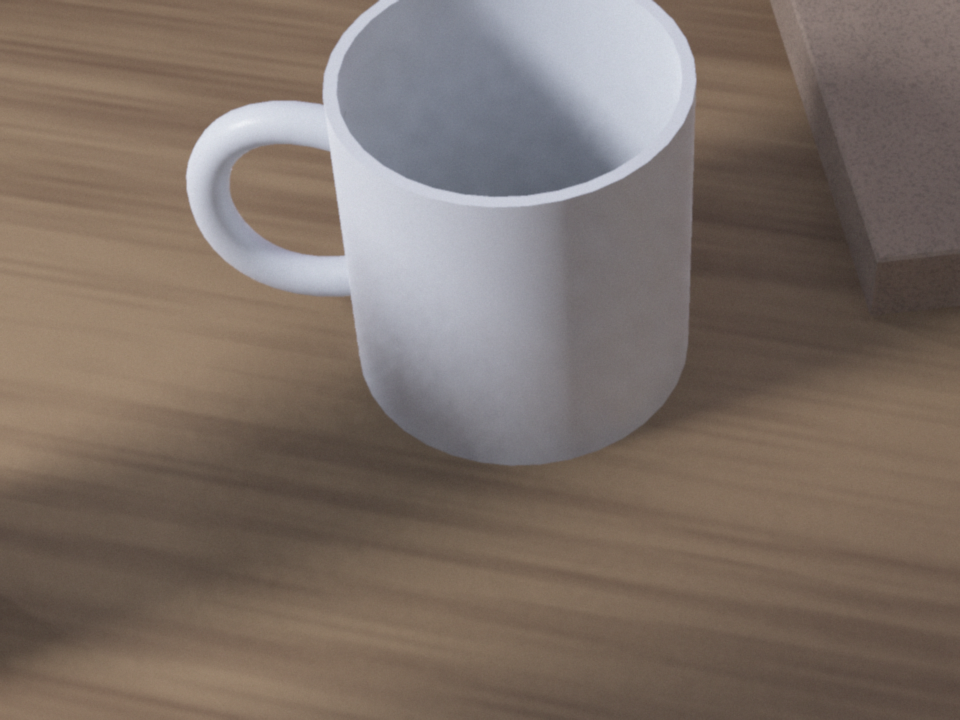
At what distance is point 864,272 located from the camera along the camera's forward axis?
528 mm

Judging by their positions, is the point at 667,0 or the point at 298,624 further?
the point at 667,0

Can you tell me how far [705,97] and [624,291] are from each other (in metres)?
0.134

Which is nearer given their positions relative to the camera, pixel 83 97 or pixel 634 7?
pixel 634 7

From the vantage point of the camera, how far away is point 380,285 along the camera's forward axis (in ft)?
1.563

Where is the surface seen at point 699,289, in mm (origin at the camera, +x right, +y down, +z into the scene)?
(56, -18, 537)

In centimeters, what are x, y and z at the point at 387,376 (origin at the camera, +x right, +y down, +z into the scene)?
(-2.2, 0.4, 50.2)

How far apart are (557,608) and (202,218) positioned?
0.409ft

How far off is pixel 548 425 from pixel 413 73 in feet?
0.296

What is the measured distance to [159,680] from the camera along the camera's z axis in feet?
1.532

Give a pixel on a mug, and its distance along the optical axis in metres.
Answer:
[483,278], 0.456 metres

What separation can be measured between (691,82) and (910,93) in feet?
0.368

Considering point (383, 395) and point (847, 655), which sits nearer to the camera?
point (847, 655)

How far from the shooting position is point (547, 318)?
465 millimetres

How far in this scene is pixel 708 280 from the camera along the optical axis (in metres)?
0.539

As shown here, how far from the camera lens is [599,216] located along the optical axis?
447 mm

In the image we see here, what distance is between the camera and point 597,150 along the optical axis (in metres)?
0.526

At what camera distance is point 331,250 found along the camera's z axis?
1.817ft
